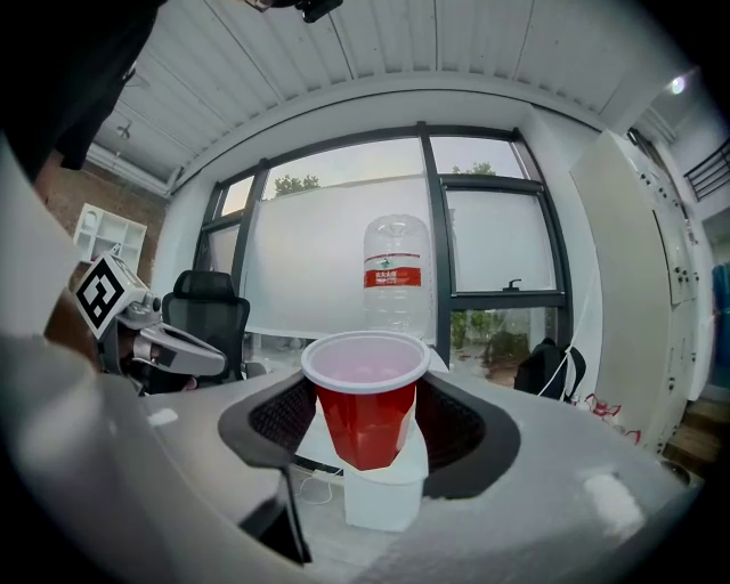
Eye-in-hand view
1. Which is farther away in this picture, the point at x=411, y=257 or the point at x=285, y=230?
I'd go with the point at x=285, y=230.
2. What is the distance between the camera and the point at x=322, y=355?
Estimated at 0.09 meters.
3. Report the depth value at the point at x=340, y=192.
Estimated at 1.23 meters.
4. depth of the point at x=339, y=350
Looks like 0.10 meters.
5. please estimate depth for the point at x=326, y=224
Maybe 1.23 meters.
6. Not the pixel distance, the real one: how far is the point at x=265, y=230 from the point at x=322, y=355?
Somewhere around 1.66 meters.
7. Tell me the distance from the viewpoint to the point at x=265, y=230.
The depth is 1.39 meters.
